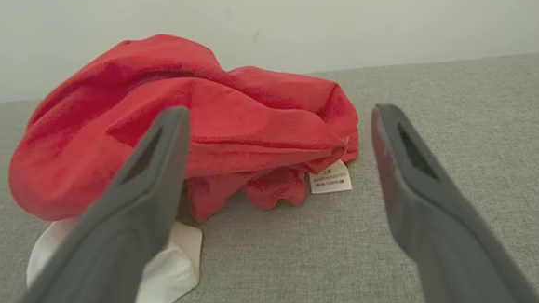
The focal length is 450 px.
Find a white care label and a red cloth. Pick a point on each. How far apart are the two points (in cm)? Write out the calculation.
White care label: at (330, 181), depth ≈ 29.7 cm
Red cloth: at (273, 120), depth ≈ 23.9 cm
Offset across the image ≈ 5.3 cm
Depth offset = 29.7 - 23.9 = 5.8 cm
Distance = sqrt(offset across the image^2 + depth offset^2) = sqrt(5.3^2 + 5.8^2) = 7.9 cm
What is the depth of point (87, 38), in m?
0.662
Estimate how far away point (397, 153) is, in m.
0.093
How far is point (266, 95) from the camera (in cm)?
27.5
